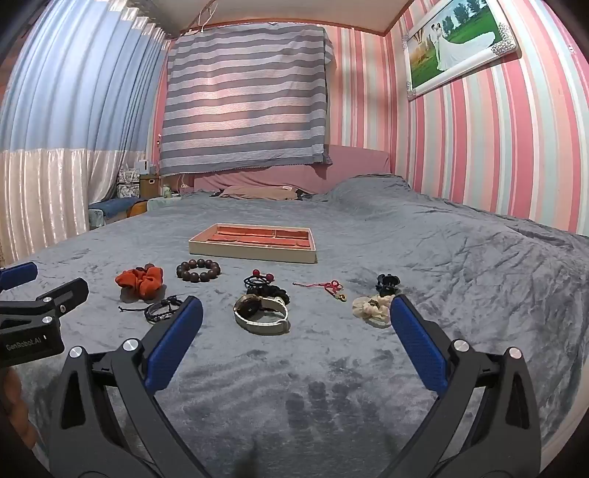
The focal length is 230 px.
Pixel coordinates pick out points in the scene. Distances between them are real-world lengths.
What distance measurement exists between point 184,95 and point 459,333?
2.72 m

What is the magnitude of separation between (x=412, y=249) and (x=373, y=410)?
0.51 metres

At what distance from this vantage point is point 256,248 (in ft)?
1.81

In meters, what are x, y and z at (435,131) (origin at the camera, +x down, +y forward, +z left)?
(-0.776, 1.355, -1.073)

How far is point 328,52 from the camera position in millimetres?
1829

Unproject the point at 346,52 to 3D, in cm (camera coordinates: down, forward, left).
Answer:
(-206.6, 192.3, -59.8)

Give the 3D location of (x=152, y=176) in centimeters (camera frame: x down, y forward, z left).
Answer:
(-64.0, 213.0, 157.7)

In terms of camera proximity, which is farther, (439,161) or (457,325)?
(439,161)

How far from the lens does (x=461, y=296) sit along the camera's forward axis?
34.0 centimetres

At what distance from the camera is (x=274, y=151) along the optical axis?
208.2cm

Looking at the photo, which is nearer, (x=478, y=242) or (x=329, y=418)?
(x=329, y=418)

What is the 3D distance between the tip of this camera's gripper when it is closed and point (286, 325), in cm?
19.1

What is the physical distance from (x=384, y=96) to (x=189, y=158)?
2.22m

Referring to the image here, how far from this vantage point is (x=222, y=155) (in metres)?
2.06

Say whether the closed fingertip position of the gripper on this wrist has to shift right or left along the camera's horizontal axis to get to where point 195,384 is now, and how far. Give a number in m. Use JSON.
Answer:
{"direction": "left", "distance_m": 0.103}

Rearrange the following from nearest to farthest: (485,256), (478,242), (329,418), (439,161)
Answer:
(329,418) → (485,256) → (478,242) → (439,161)

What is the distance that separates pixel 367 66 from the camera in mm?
1968

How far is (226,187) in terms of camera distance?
84.57 inches

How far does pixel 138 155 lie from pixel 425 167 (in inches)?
117.00

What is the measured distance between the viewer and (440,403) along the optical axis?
0.132 ft

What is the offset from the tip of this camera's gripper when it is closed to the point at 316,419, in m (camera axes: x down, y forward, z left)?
(0.134, 0.028, -0.019)

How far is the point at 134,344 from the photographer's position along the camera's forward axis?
0.06m

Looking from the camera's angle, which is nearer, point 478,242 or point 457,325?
point 457,325

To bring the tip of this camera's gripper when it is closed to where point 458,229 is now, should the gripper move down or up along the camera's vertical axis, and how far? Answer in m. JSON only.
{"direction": "up", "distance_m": 0.050}

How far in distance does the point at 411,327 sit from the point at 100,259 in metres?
0.67

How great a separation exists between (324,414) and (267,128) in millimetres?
2228

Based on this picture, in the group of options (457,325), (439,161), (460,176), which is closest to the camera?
(457,325)
